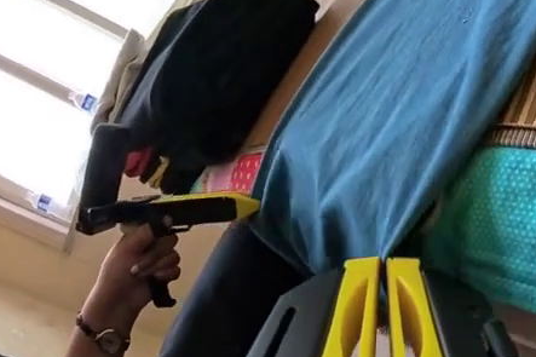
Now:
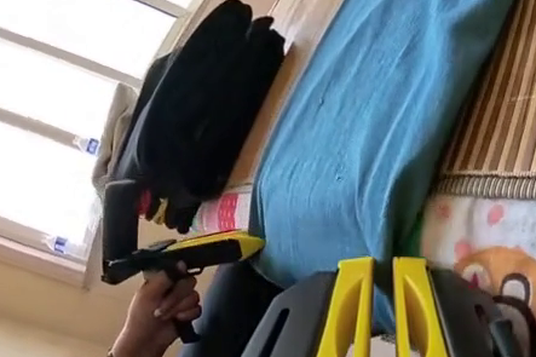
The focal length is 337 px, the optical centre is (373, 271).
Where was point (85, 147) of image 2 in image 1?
[80, 103]
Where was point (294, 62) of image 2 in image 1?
[328, 28]
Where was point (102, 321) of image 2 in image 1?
[80, 288]
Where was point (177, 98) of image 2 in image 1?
[201, 45]
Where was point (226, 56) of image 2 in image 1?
[259, 10]
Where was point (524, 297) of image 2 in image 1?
out of view
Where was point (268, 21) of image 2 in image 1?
out of view
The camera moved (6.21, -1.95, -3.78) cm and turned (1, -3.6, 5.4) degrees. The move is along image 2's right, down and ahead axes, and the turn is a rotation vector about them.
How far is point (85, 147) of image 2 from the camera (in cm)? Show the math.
Same point in image 1: (80, 103)
Lens distortion: too large to triangulate
Depth ~ 122.2 cm
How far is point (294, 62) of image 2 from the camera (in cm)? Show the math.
Same point in image 1: (328, 28)
Lens distortion: too large to triangulate
Depth ~ 50.5 cm
